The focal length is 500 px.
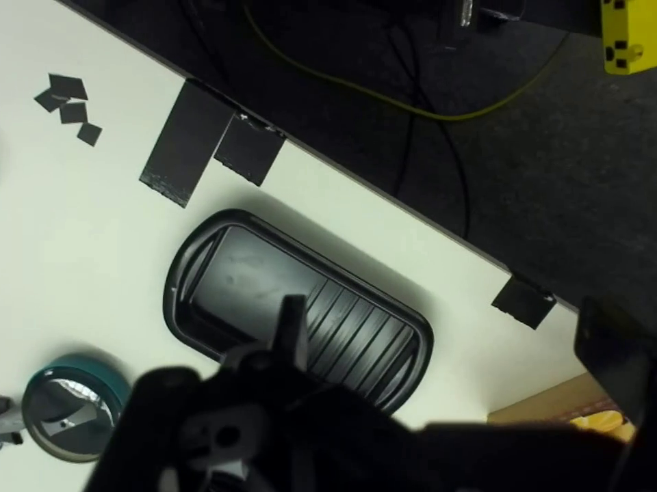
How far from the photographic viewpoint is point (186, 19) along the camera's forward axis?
1220 mm

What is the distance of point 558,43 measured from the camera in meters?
1.115

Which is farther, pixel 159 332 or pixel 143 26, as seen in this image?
pixel 143 26

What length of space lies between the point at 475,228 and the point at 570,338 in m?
0.836

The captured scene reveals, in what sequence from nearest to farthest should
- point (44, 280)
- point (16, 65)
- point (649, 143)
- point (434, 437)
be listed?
point (434, 437) < point (16, 65) < point (44, 280) < point (649, 143)

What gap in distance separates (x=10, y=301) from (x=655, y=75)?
4.205ft

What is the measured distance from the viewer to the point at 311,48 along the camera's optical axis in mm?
1202

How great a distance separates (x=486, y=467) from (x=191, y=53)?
4.323ft

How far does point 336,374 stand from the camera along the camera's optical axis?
1.708 feet

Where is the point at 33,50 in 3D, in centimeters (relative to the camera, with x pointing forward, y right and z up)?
(45.2, -26.1, 17.3)

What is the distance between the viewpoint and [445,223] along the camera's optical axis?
1.295 m

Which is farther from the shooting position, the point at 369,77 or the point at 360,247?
the point at 369,77

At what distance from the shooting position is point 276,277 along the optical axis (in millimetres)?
492

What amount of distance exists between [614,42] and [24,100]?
0.496 m

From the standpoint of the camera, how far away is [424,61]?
1175mm

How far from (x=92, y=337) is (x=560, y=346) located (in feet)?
1.576

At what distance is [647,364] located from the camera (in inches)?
4.75

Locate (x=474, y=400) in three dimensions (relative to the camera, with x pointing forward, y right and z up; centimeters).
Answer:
(51.4, 15.1, -16.0)

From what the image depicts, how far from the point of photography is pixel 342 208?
18.28 inches

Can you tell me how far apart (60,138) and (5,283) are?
17.4 cm

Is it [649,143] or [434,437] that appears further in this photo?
[649,143]

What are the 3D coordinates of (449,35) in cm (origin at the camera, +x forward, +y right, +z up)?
(112.6, 27.4, 47.5)

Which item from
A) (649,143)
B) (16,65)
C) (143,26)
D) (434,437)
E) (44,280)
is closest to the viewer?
(434,437)
